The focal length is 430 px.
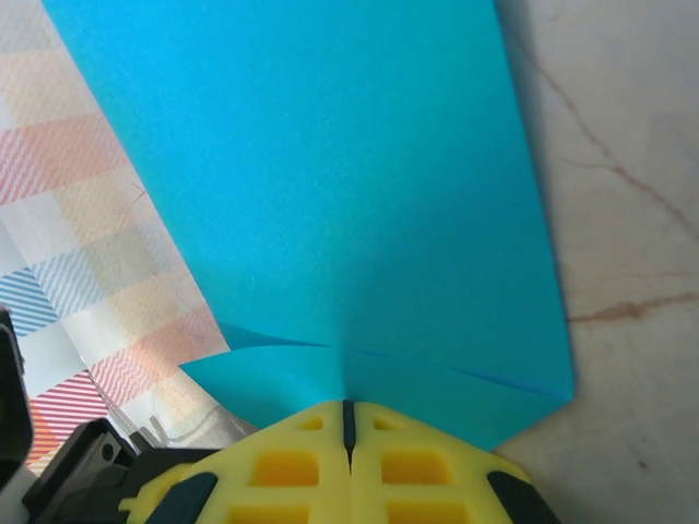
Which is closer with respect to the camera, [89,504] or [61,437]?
[89,504]

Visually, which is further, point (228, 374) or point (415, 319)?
point (228, 374)

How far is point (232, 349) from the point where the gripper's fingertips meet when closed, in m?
0.057

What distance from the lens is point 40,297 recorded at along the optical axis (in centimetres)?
59.8

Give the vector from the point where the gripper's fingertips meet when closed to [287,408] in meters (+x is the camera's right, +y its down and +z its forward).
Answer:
(-0.018, 0.006, 0.029)

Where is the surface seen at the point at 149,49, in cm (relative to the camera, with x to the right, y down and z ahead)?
(-4.1, -4.5, 8.9)

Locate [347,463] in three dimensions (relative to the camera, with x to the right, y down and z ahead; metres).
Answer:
(0.001, 0.030, 0.065)

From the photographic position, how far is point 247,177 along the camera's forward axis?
0.085 meters

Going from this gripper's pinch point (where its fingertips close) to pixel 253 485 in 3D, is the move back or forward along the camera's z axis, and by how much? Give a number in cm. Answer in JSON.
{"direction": "back", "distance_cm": 2.8}

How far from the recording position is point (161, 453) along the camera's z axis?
0.134 meters

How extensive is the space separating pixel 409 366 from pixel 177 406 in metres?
0.212

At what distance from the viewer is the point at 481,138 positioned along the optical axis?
0.047 m

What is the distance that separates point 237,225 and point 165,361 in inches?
5.74

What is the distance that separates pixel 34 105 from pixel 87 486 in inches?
5.89

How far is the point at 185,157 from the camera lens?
0.100 m

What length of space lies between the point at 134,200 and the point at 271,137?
0.084 metres

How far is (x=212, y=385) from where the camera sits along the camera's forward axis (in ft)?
0.495

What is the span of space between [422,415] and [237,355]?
6.8 cm

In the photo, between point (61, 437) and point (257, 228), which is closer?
point (257, 228)

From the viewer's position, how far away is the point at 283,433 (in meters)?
0.075

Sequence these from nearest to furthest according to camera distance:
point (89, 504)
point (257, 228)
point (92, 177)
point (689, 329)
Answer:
1. point (689, 329)
2. point (257, 228)
3. point (89, 504)
4. point (92, 177)

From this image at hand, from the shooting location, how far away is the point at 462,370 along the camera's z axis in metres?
0.065

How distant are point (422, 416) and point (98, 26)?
110 mm

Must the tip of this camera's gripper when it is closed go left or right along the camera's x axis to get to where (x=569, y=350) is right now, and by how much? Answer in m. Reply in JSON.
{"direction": "right", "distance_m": 0.025}

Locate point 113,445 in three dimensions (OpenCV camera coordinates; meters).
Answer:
(-0.086, 0.068, 0.158)

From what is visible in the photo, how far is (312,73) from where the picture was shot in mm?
61

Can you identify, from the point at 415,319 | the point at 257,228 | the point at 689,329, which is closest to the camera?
the point at 689,329
